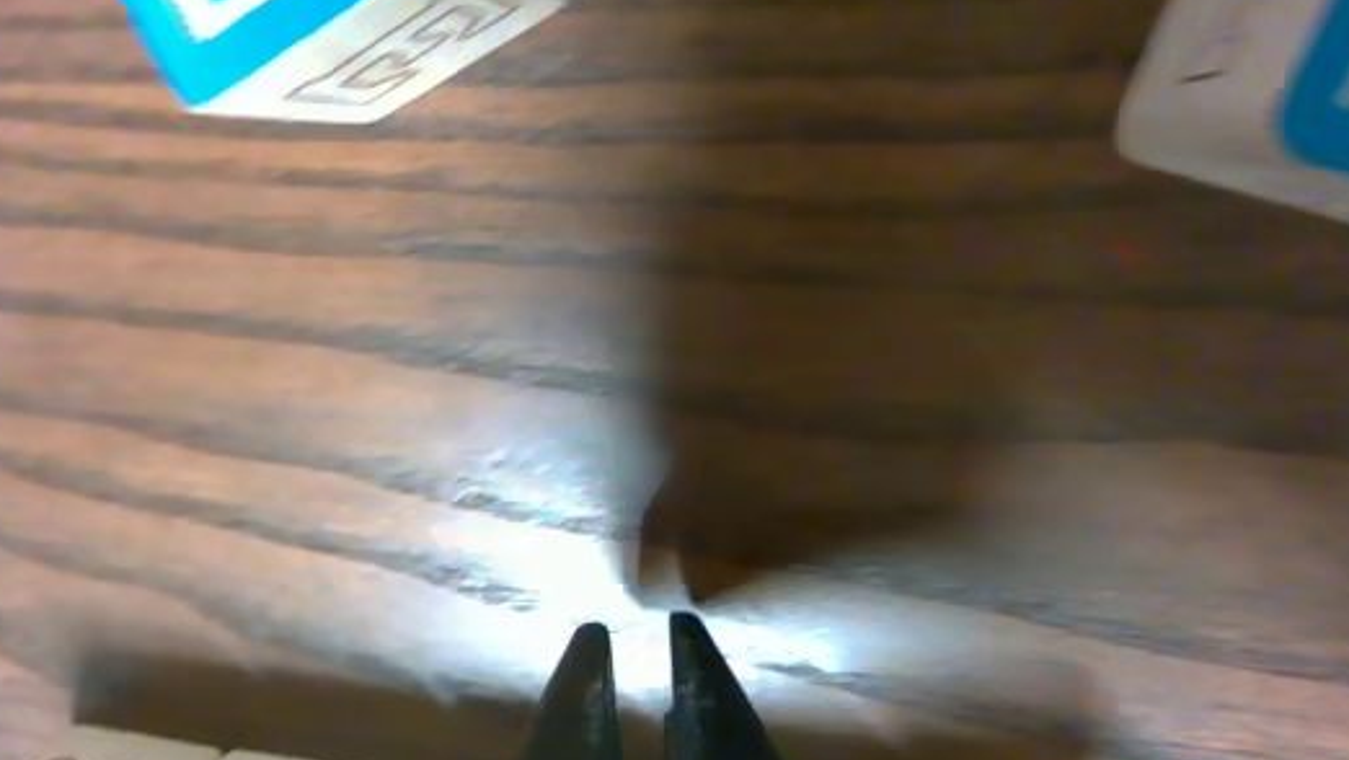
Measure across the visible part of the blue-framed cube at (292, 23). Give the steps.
Actual size ≈ 4.0 cm
Opposite edges: (130, 23), (538, 23)
Apparent size = 538 − 130 = 408 px
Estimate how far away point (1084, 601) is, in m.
0.09
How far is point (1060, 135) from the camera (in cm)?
8.3
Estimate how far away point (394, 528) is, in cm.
11.3
